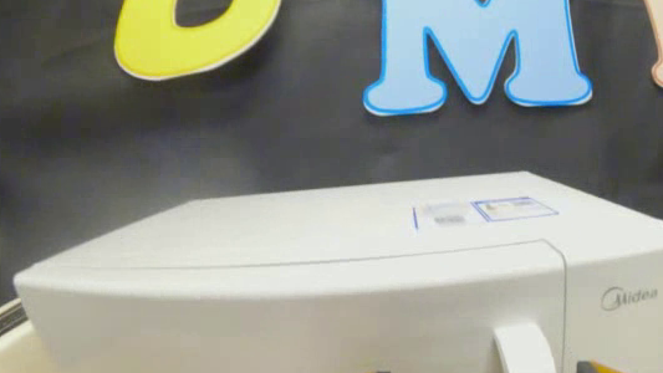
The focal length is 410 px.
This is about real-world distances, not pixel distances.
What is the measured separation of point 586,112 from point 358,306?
0.555 metres

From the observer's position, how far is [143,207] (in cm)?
59.2

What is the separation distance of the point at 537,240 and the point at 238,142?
48.7 centimetres

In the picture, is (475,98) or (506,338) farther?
(475,98)

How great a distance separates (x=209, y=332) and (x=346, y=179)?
0.409 m

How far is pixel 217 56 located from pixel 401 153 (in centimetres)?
33.1

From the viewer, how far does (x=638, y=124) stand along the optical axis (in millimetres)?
500

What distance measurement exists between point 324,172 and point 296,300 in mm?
413

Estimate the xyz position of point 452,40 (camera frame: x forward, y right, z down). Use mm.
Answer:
(541, 165, -251)

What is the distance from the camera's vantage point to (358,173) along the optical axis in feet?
1.847

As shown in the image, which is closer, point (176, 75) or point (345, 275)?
point (345, 275)

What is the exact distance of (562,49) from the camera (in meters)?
0.518

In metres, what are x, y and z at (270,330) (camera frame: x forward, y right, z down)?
(0.168, -0.032, 0.070)

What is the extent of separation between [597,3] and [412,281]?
68.0 cm

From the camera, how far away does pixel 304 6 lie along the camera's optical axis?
1.851 feet

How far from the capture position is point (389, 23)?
551mm

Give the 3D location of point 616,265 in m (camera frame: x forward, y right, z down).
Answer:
(0.136, 0.120, 0.040)

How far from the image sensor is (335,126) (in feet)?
1.852

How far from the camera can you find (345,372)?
0.165m

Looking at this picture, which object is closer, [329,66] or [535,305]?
[535,305]

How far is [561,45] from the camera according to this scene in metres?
0.519
